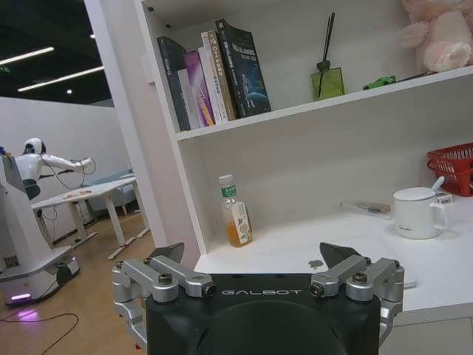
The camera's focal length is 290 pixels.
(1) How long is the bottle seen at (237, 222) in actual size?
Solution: 7.8 inches
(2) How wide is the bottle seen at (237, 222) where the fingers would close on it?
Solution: 2.5 inches
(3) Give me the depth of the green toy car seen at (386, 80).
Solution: 27.8 inches
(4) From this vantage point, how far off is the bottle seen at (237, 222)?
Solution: 31.0 inches
